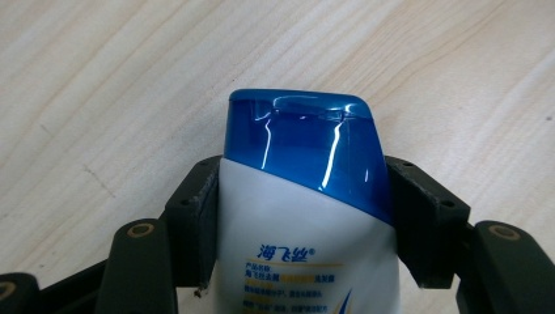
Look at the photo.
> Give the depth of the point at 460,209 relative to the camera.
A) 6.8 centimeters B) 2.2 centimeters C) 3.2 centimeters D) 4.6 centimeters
A
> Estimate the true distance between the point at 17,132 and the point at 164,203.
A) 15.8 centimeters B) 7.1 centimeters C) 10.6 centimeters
B
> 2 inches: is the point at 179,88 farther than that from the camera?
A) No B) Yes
B
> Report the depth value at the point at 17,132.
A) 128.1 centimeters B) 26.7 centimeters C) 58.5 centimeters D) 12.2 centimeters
D
